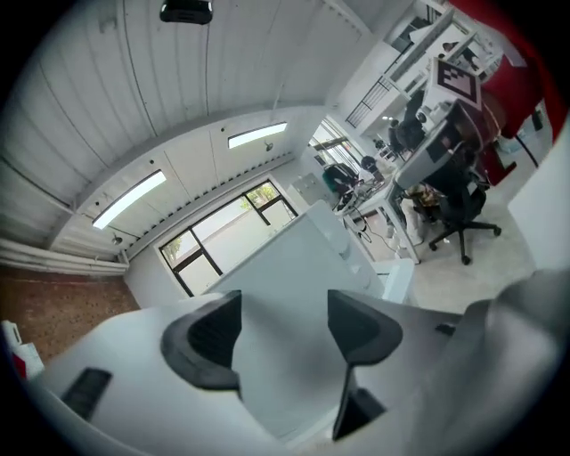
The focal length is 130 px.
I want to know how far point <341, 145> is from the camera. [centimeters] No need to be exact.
560 cm or so.

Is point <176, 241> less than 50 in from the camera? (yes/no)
no

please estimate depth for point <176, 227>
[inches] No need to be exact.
Maybe 103 in.

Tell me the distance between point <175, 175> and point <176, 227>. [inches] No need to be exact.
roughly 54 in

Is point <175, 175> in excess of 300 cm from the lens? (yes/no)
no

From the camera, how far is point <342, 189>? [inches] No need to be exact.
Its depth is about 164 in.

